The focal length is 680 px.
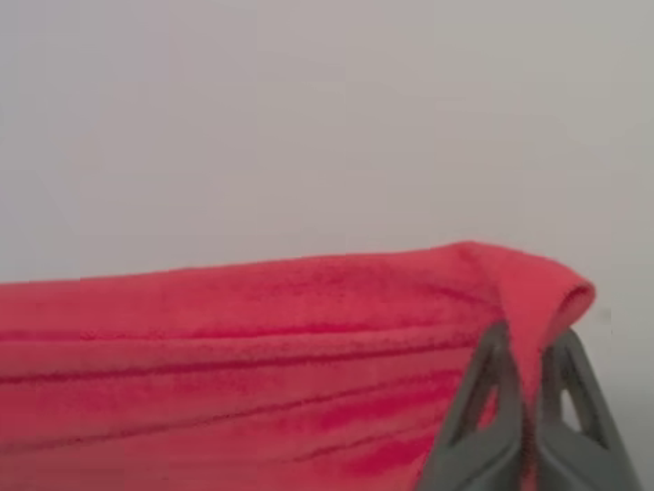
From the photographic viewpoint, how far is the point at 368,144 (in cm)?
35.2

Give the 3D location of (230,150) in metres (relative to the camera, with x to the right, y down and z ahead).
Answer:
(-0.047, -0.049, 0.382)

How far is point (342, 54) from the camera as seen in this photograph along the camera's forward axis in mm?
322

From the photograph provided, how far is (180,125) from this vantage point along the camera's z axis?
38.0cm

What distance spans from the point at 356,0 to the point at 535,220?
0.468 ft

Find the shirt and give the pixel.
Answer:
[51, 379]

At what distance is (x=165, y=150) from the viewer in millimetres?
395

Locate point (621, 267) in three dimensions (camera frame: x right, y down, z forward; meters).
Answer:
(0.164, 0.014, 0.364)

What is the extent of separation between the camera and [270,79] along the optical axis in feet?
1.130

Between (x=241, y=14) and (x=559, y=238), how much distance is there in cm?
19.0

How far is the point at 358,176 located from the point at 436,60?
0.083 m

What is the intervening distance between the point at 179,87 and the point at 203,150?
3.7 centimetres

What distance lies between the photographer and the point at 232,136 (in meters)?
0.375

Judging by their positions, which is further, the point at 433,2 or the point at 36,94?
the point at 36,94

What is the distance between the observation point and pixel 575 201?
336mm

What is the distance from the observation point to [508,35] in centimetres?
28.9

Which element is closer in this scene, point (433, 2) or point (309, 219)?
point (433, 2)
